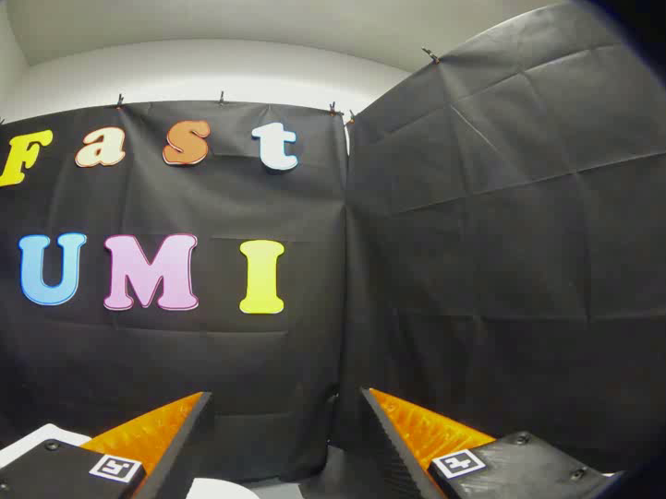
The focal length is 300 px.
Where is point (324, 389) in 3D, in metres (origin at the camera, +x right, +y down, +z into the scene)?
(-0.016, 0.616, 1.051)

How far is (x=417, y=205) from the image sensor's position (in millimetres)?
965

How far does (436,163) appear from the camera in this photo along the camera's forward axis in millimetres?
916

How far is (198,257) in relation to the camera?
1.000 meters

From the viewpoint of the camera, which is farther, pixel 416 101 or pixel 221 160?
pixel 221 160

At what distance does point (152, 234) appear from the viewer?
0.957 metres

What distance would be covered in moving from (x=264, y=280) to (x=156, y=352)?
495 millimetres

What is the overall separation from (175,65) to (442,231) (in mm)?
1831

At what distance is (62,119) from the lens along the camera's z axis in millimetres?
868

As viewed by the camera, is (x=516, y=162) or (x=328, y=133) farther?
(x=328, y=133)

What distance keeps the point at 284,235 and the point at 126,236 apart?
60.2cm

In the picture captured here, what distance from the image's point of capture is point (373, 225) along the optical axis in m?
1.121

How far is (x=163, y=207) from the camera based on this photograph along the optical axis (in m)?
0.996

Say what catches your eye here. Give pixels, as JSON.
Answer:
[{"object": "tank", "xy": [36, 443]}]

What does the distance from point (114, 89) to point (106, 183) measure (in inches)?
28.29

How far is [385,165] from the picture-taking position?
43.90 inches

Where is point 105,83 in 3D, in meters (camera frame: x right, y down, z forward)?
(-1.146, -1.075, 1.029)
